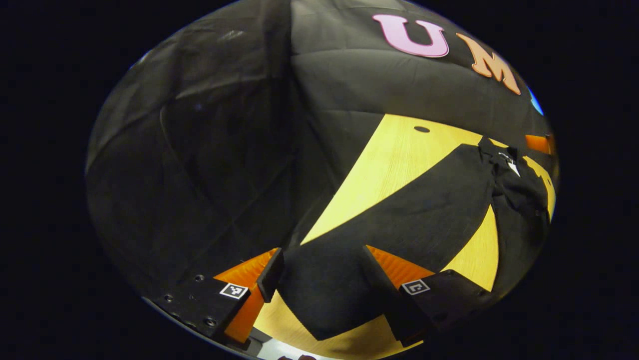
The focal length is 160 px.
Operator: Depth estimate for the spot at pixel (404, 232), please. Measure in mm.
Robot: approx. 158 millimetres
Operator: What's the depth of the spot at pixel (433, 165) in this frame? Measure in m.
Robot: approx. 0.253 metres
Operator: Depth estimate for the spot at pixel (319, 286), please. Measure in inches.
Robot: approx. 4.8 inches
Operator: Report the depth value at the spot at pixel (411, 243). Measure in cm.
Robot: approx. 14.4 centimetres
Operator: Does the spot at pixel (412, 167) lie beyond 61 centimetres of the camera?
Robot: nope
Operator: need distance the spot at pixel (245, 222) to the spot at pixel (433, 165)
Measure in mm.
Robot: approx. 556 millimetres
